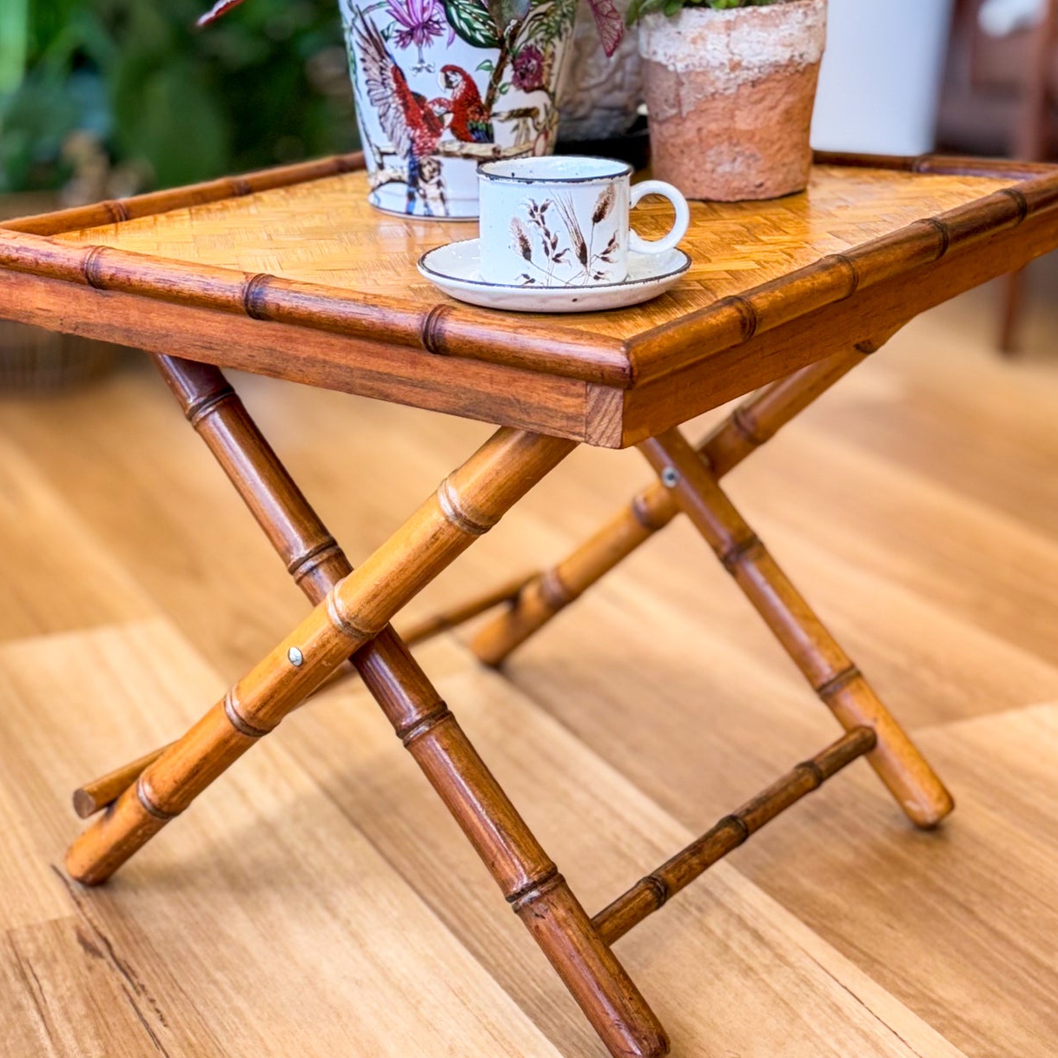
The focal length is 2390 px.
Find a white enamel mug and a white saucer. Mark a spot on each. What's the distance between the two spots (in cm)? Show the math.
White enamel mug: pixel (566, 221), depth: about 133.7 cm
White saucer: pixel (549, 299), depth: about 134.0 cm
Gap in the image plane: about 4.4 cm
Depth gap = 134.0 - 133.7 = 0.3 cm
Total distance = sqrt(gap in the image plane^2 + depth gap^2) = sqrt(4.4^2 + 0.3^2) = 4.4 cm
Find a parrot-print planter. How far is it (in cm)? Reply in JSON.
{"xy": [448, 84], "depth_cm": 153.7}
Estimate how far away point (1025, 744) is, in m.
1.867
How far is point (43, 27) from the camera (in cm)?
284.4
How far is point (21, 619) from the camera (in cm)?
210.9
